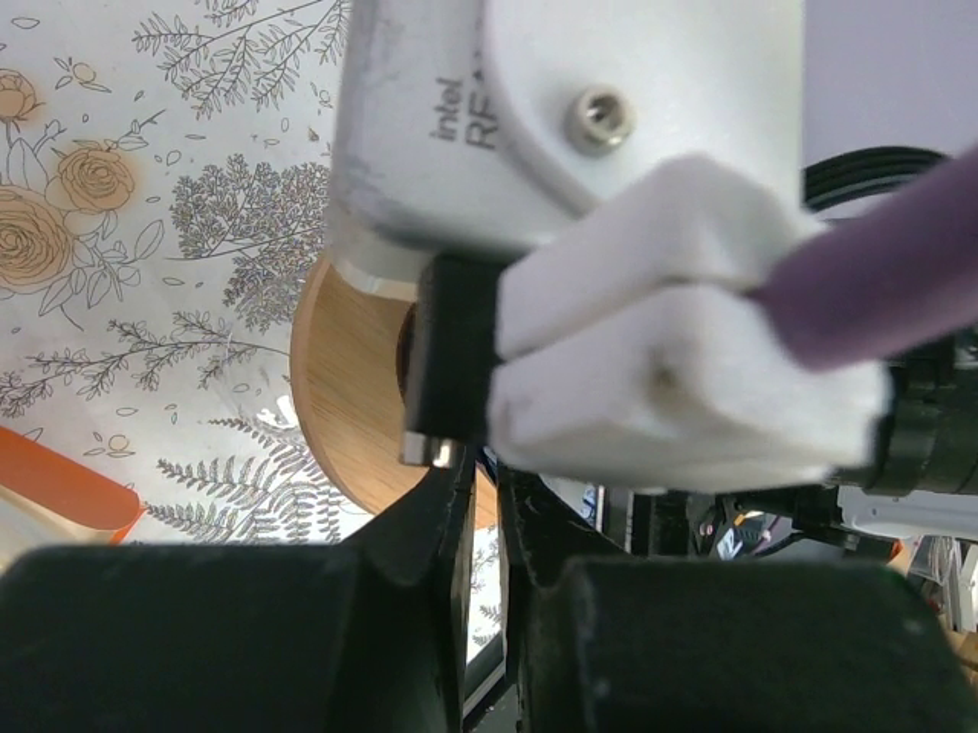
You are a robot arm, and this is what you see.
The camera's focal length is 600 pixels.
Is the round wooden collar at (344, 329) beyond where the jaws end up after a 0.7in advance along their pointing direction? yes
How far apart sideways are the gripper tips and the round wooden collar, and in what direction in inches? 1.7in left
